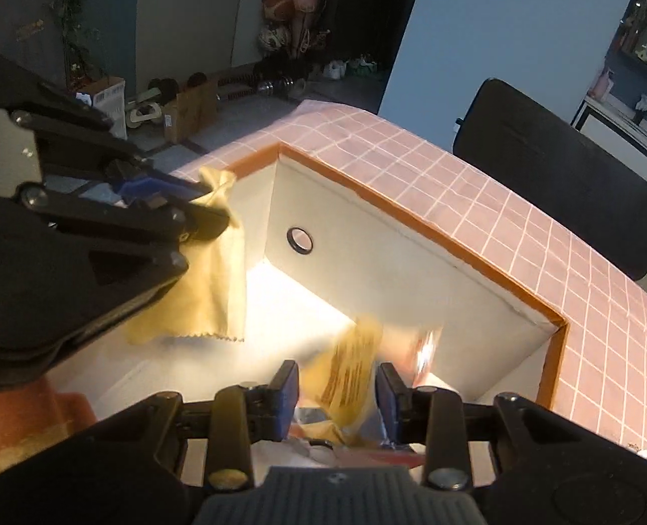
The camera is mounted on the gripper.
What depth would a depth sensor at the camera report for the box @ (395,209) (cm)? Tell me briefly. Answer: Around 21.9 cm.
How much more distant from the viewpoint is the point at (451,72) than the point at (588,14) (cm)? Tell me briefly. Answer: 54.9 cm more distance.
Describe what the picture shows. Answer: Black robotic grippers work over a white basin set in a pink counter, with one holding a yellow cloth-like item and shiny packaging lying in the basin, while a dark chair and cluttered floor are visible beyond.
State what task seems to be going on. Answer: Picking up items from a basin
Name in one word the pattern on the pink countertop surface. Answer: Grid
